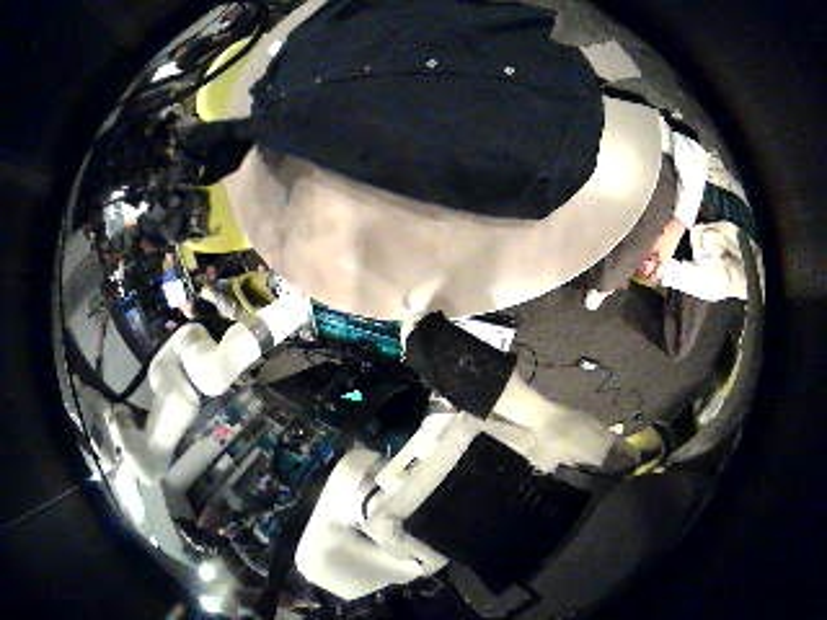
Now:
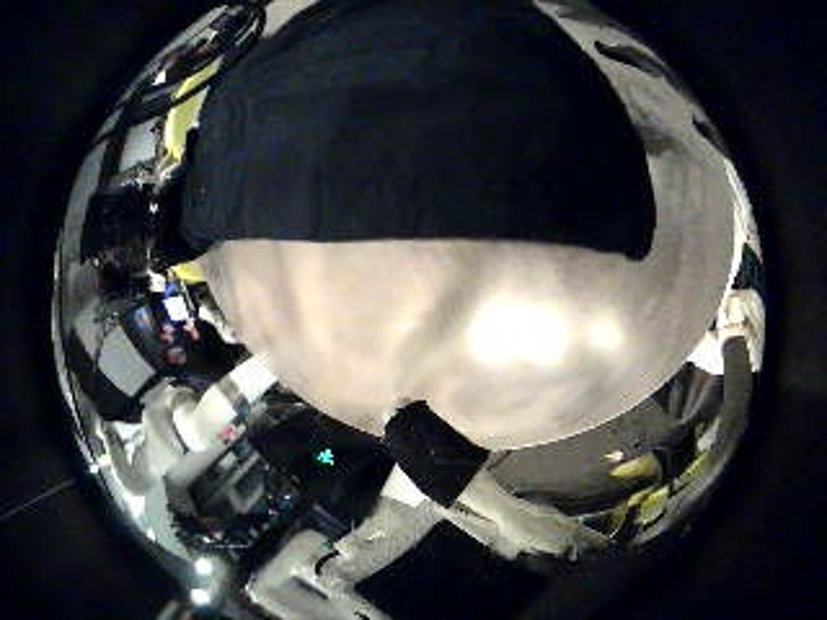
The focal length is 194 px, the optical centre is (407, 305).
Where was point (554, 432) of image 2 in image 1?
[578, 259]
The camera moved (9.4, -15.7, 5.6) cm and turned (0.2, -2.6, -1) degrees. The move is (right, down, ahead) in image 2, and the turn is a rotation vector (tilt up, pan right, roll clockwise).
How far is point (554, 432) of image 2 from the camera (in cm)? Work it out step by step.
Match in image 1: (578, 259)
Lens distortion: too large to triangulate
Depth by eye ~ 11.8 cm
